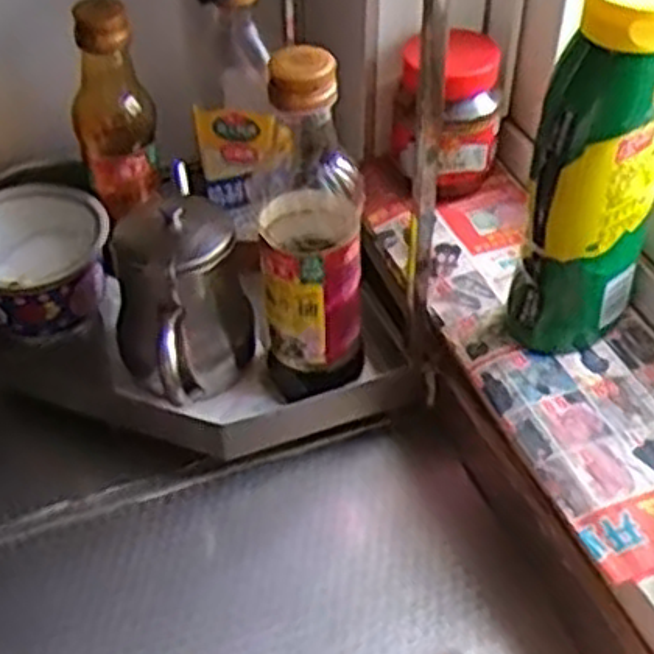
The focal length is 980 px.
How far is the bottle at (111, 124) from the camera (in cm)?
75.5
